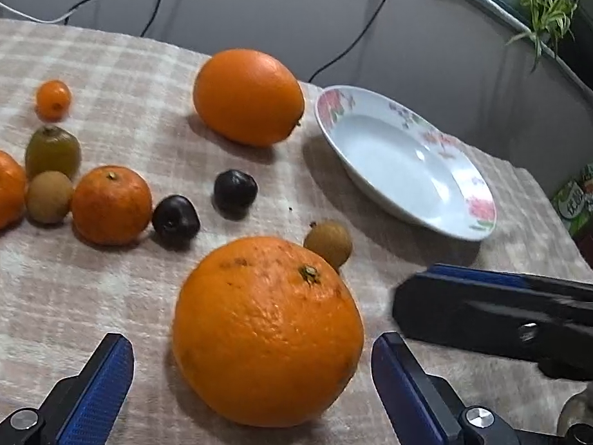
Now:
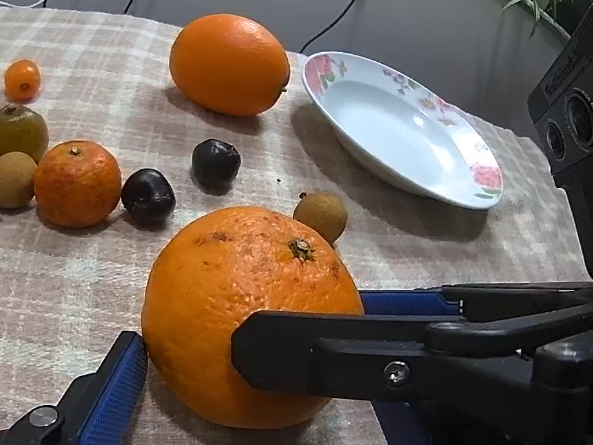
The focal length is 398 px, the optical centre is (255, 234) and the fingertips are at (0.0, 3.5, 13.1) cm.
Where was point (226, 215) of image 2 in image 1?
[247, 243]
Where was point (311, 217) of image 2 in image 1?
[320, 246]
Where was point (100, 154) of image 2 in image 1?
[135, 179]
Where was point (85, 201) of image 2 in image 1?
[121, 223]
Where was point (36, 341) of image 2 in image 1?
[74, 347]
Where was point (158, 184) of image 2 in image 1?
[186, 210]
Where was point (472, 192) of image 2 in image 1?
[467, 224]
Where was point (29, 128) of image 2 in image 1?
[66, 150]
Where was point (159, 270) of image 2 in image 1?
[187, 288]
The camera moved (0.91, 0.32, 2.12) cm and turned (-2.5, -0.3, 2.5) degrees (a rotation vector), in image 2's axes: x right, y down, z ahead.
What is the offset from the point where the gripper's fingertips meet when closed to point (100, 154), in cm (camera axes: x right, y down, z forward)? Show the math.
Match in image 1: (135, 179)
Lens distortion: too large to triangulate
Depth ≈ 15.5 cm
Right of the camera ≈ -6.5 cm
Down from the camera ≈ -3.4 cm
Offset = (right, down, depth) - fingertips = (-6.5, -3.4, 15.5) - (0.0, 3.5, 13.1) = (-6.5, -6.9, 2.4) cm
Between the fingers? no
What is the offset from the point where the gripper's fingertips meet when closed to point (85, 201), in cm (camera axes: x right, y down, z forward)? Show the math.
Match in image 1: (121, 223)
Lens distortion: too large to triangulate
Depth ≈ 14.9 cm
Right of the camera ≈ -6.8 cm
Down from the camera ≈ -1.3 cm
Offset = (right, down, depth) - fingertips = (-6.8, -1.3, 14.9) - (0.0, 3.5, 13.1) = (-6.8, -4.8, 1.8) cm
Between the fingers? no
